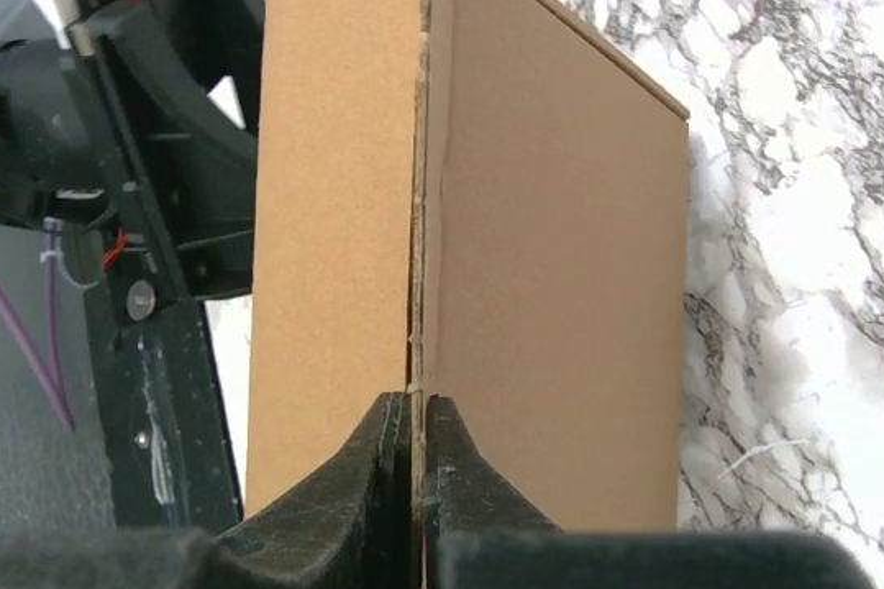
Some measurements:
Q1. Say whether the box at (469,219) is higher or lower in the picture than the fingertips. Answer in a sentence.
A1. The box at (469,219) is higher in the picture.

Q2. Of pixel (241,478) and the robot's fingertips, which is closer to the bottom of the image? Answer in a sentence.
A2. Pixel (241,478) is closer to the bottom edge than the robot's fingertips.

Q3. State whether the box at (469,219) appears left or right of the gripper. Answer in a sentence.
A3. Relative to the gripper, the box is on the right.

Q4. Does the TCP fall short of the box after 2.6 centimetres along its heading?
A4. Yes

